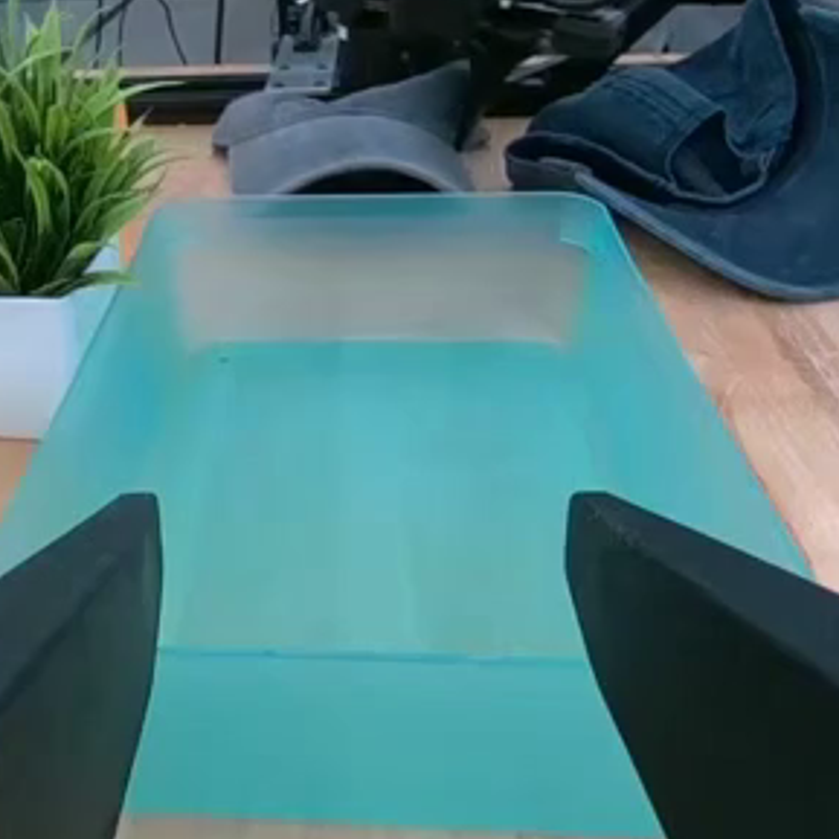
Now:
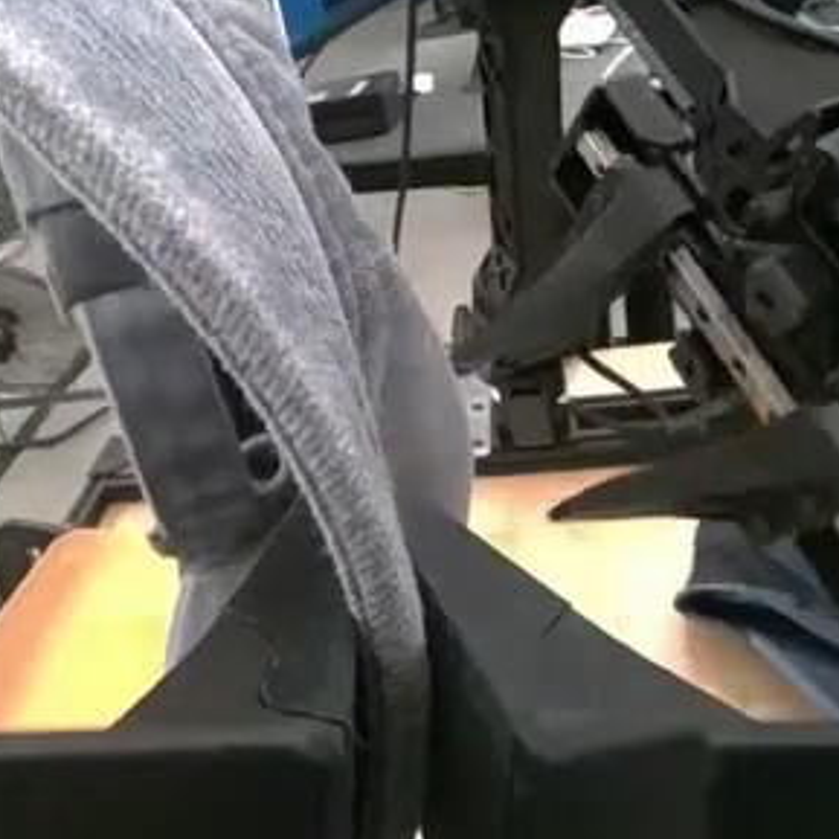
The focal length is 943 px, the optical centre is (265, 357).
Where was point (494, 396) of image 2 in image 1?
[338, 47]
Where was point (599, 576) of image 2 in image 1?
hidden
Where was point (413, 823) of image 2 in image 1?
on the gripper
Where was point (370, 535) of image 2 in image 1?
moved
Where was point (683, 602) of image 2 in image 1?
[510, 156]
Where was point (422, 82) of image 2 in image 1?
out of view
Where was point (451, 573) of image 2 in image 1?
on the gripper
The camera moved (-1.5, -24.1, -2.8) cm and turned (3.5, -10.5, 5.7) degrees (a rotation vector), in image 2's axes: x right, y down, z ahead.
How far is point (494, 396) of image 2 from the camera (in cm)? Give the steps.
Same point in image 1: (338, 47)
Lens distortion: small
Corrected for the turn = (338, 47) rotated by (-3.5, 10.5, -5.7) degrees = (484, 88)
Disparity in y = 88 - 396 = -308 px
Pixels from centre = 88 - 357 = -269 px
Depth = (focal length * move down - pixels from centre * move ahead) / disparity = (943 * (-24.1) - (-269) * (-2.8)) / (-308) = (-22726.3 - 753.2) / (-308) = -23479.5 / (-308) = 76.2 cm
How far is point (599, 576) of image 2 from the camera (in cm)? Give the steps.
Same point in image 1: hidden, so can't triangulate
Depth by eye ~ 61.6 cm
